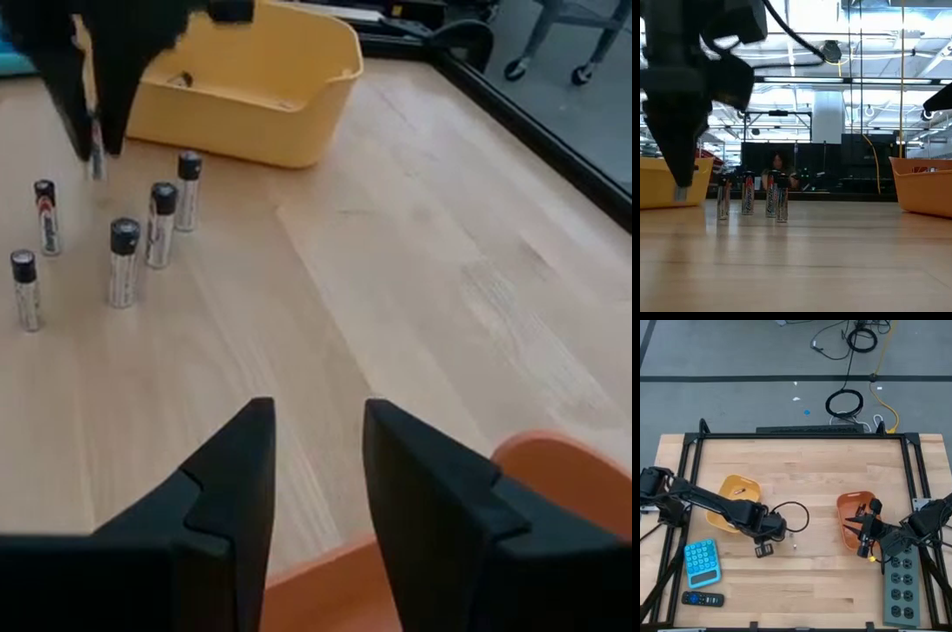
State the gripper-frame displacement from the fingertips to the orange tray located at (590,501).
3.6 in to the right, 2.4 in down and 2.1 in forward.
